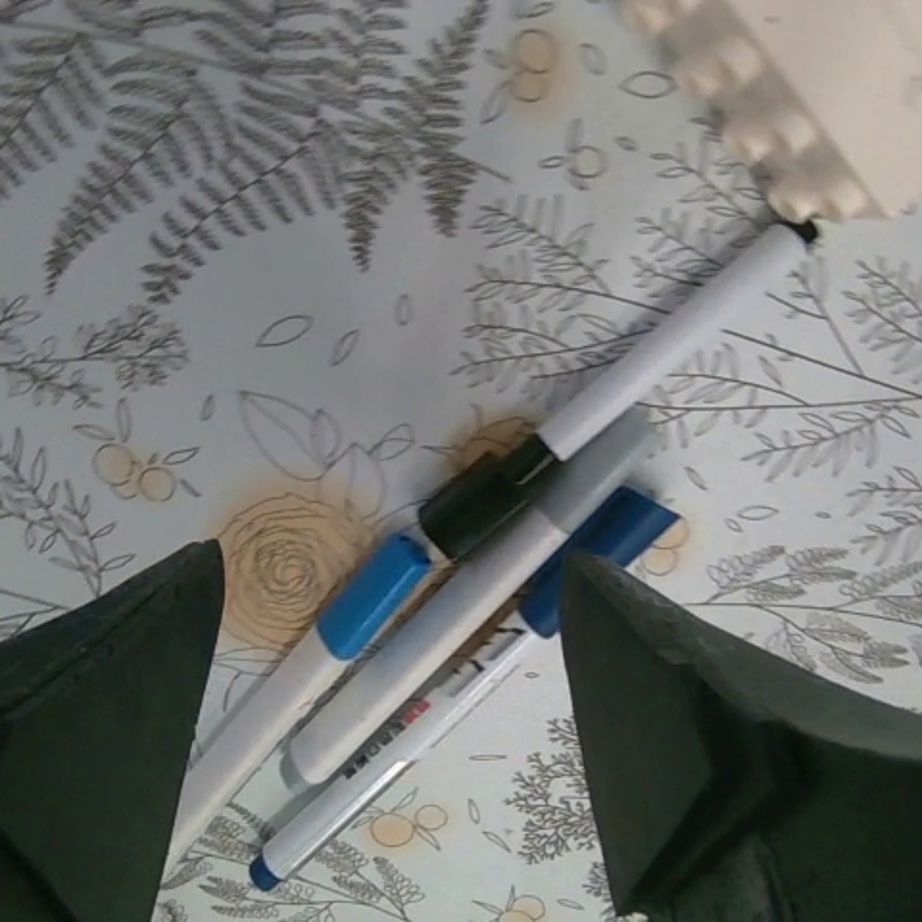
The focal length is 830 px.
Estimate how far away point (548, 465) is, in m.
0.18
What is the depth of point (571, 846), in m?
0.22
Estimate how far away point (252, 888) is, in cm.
22.3
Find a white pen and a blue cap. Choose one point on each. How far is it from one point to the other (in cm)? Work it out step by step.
White pen: at (519, 548), depth ≈ 18.4 cm
Blue cap: at (377, 590), depth ≈ 18.8 cm
Difference in the image plane ≈ 3.3 cm
Depth difference = 18.8 - 18.4 = 0.4 cm
Straight-line distance = √(difference in the image plane² + depth difference²) = √(3.3² + 0.4²) = 3.3 cm
